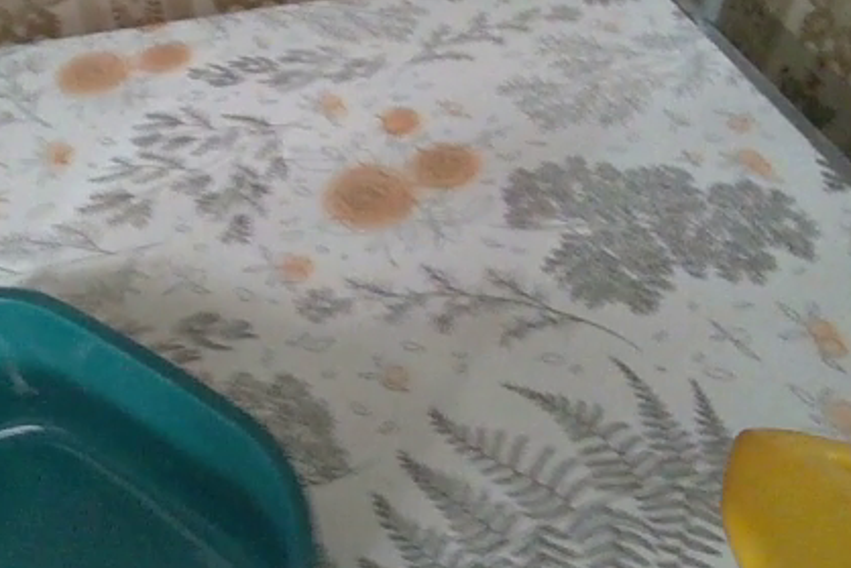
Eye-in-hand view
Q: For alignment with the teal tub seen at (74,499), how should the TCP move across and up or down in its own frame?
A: 8.3 centimetres to the left; 13.8 centimetres down
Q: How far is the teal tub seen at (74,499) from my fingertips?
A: approximately 20.3 centimetres
